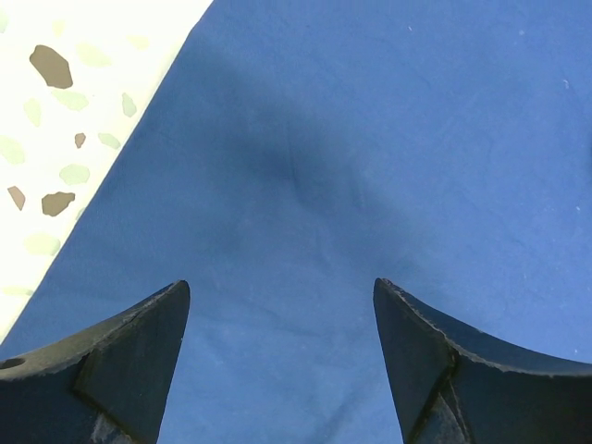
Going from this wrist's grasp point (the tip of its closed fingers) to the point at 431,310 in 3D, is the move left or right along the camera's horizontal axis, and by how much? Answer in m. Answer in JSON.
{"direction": "right", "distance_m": 0.047}

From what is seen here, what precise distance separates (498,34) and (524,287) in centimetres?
17.1

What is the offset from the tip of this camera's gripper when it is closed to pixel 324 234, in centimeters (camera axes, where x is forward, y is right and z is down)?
(7.7, 2.2, -1.9)

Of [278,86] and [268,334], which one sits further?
[268,334]

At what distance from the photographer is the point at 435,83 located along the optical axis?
20.1cm

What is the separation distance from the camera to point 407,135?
0.690ft

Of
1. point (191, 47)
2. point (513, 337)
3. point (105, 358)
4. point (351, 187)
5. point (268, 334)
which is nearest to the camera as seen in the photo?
point (105, 358)

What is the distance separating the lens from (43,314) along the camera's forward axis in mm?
221

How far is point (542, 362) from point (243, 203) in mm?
171

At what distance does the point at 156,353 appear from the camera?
11.1 cm

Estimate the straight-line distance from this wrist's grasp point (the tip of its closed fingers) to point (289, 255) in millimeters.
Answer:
80

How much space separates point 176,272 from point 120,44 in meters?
0.128

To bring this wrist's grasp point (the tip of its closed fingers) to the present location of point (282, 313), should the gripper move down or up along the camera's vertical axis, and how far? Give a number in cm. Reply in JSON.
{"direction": "down", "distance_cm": 3.4}

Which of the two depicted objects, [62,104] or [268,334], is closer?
[62,104]

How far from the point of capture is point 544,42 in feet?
0.658

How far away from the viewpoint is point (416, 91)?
0.202m

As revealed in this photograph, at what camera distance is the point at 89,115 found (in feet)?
0.613

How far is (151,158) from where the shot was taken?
0.198 m

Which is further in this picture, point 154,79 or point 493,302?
point 493,302

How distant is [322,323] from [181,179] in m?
0.131

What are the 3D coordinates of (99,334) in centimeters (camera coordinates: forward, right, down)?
(9.0, -5.1, 2.7)

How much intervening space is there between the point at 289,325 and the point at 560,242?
19.7cm

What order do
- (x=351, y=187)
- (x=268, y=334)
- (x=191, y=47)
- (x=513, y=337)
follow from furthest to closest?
(x=513, y=337) > (x=268, y=334) > (x=351, y=187) > (x=191, y=47)

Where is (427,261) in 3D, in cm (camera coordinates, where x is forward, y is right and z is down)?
(24.2, 8.4, 2.4)

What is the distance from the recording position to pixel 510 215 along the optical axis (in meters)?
0.237

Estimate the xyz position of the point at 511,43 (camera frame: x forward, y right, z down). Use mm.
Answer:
(199, 116, -101)

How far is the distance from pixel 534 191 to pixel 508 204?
0.018m
